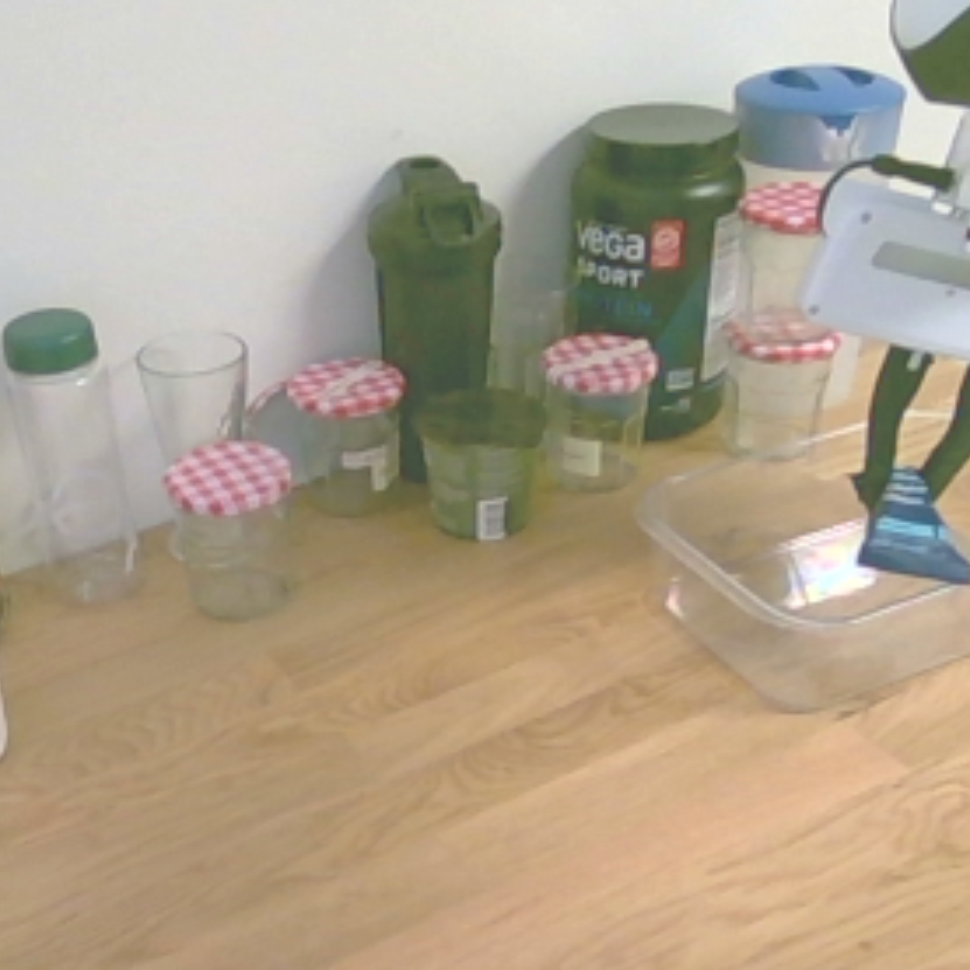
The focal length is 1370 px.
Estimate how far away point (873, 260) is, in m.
0.769
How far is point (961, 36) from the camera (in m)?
0.611
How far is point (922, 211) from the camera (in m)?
0.756
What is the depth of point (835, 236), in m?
0.766
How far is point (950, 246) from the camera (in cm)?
76.3
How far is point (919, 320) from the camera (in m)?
0.779
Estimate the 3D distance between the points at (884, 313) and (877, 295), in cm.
1.1
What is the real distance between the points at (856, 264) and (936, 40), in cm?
16.0
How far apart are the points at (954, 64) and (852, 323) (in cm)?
17.9
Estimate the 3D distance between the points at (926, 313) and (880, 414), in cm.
6.6
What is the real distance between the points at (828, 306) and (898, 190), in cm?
7.0
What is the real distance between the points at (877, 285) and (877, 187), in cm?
5.3
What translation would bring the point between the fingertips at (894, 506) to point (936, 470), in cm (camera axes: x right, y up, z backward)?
1.6, 1.8, 2.2
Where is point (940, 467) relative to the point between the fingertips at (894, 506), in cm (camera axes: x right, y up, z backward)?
1.7, 2.0, 2.4
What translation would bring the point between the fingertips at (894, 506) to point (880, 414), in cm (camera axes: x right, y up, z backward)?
-1.8, 5.2, 2.3
